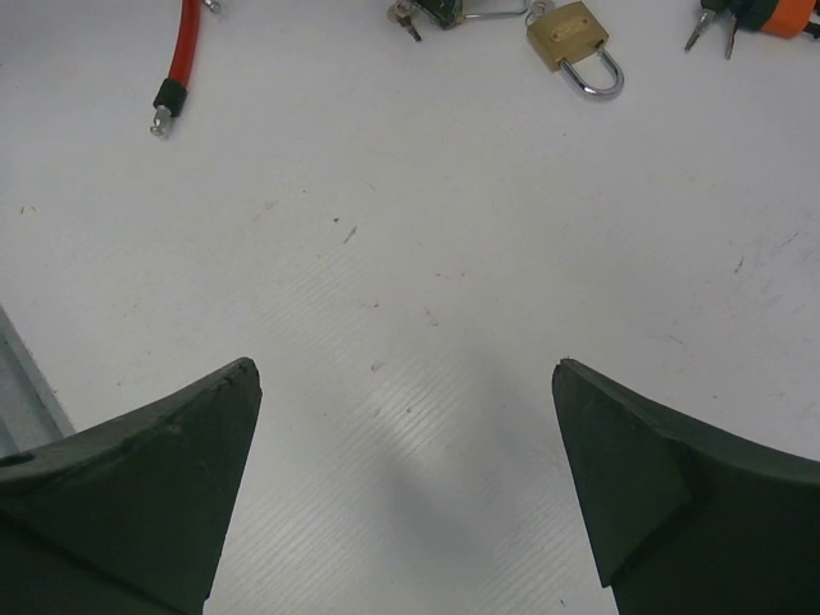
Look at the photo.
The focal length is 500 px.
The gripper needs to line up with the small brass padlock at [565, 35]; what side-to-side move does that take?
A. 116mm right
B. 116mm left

A

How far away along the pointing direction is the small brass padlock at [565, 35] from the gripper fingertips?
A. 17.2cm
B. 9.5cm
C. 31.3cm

C

